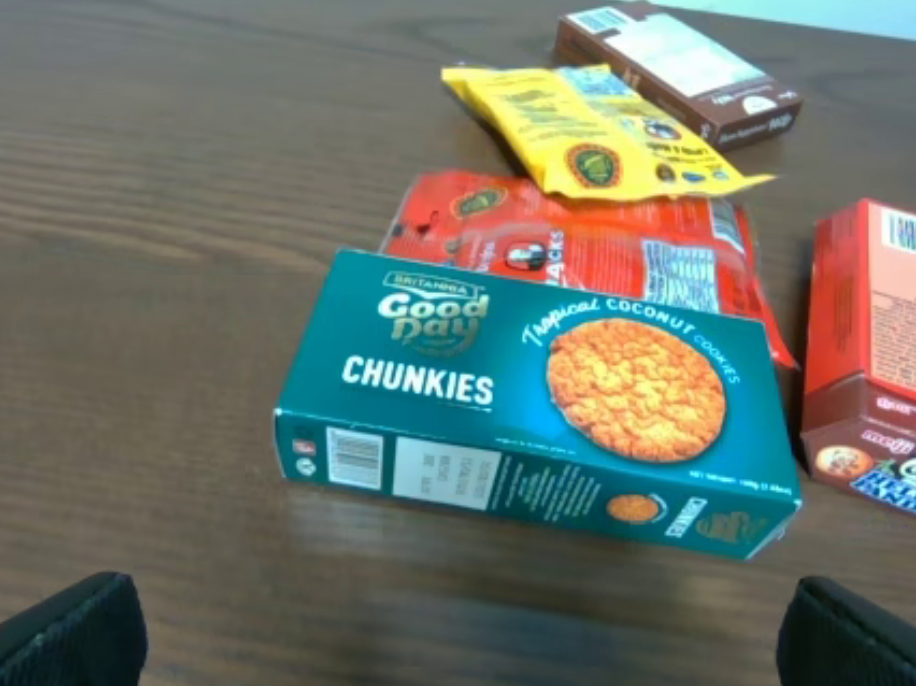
distance left right from fingers to the yellow snack bag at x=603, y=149? right by 7.0 centimetres
How far must the fingertips go to be at the dark green pack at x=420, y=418? 12.1 centimetres
Determine the axial distance between the fingertips and the yellow snack bag. 27.6 centimetres
How far vertically does the yellow snack bag sit from the gripper's forward line, in the gripper's own frame? up by 1.9 centimetres
